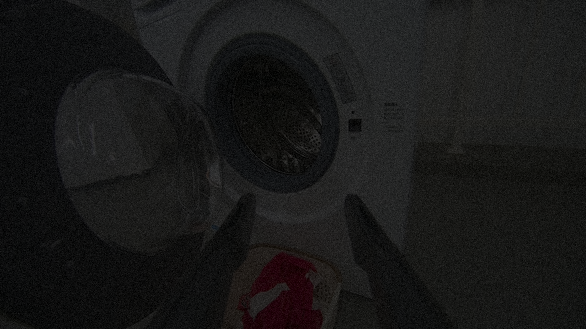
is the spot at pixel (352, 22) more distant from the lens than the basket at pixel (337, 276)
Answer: no
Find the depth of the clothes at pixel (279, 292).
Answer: 52.9 cm
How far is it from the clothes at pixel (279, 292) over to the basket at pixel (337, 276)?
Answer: 14.3 cm
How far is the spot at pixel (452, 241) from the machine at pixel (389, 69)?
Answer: 70.4 cm
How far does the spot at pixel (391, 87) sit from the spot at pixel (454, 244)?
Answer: 67.3 cm
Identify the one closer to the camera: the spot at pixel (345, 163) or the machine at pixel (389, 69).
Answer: the machine at pixel (389, 69)
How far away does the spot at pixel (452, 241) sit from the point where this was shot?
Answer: 76.3 cm
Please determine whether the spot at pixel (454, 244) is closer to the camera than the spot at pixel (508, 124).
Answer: yes
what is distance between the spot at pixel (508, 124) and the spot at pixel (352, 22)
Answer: 120.2 cm
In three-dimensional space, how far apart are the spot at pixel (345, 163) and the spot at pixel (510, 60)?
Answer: 117.9 cm
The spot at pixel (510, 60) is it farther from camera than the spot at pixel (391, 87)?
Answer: yes
